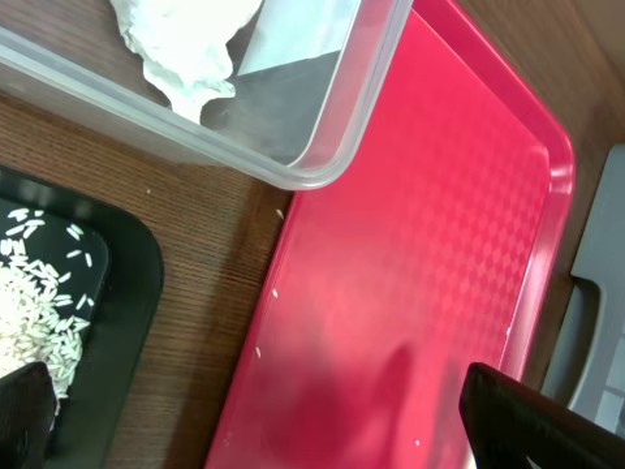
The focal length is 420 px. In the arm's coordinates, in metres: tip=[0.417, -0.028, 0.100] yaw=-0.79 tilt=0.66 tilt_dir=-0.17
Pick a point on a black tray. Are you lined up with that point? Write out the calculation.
Black tray: at (125, 306)
Going straight down, the gripper lands at: (157, 312)
Gap right in the image ≈ -0.007 m
Gap up in the image ≈ -0.001 m
Image right, in the arm's axes = (cos(yaw), sin(yaw)) = (cos(-0.79), sin(-0.79)) = (0.704, -0.710)
Image up, in the arm's axes = (-sin(yaw), cos(yaw)) = (0.710, 0.704)
Move = gap right × image right + gap up × image up = -0.007 × (0.704, -0.710) + (-0.001) × (0.710, 0.704) = (-0.006, 0.004) m
New position = tip + move = (0.417, -0.028) + (-0.006, 0.004) = (0.411, -0.024) m
Length of the move = √((-0.006)² + 0.004²) = 0.007 m
Lined up (within 0.02 m)? 0.007 < 0.02, so yes
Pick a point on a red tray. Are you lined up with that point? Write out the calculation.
Red tray: at (404, 295)
Going straight down, the gripper lands at: (157, 312)
Gap right in the image ≈ 0.188 m
Gap up in the image ≈ -0.026 m (measured in the arm's xy plane; from this camera angle, the point appears above the landing spot)
Image right, in the arm's axes = (cos(yaw), sin(yaw)) = (cos(-0.79), sin(-0.79)) = (0.704, -0.710)
Image up, in the arm's axes = (-sin(yaw), cos(yaw)) = (0.710, 0.704)
Move = gap right × image right + gap up × image up = 0.188 × (0.704, -0.710) + (-0.026) × (0.710, 0.704) = (0.114, -0.152) m
New position = tip + move = (0.417, -0.028) + (0.114, -0.152) = (0.531, -0.180) m
Length of the move = √(0.114² + (-0.152)²) = 0.190 m
Lined up (within 0.02 m)? 0.190 ≥ 0.02, so no
